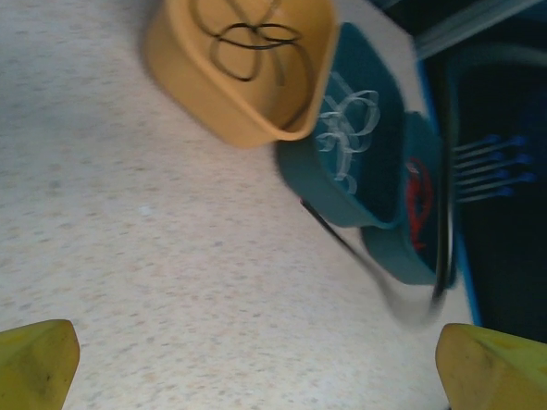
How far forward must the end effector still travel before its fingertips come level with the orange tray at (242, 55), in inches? 13.8
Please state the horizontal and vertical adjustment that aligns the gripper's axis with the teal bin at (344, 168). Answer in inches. right by 4.4, then down by 3.6
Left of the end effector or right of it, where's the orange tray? left
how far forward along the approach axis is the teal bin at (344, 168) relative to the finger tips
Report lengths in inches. 14.6
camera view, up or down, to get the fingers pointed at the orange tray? up
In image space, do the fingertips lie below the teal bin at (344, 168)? yes
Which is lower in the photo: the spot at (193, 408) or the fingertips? the spot at (193, 408)
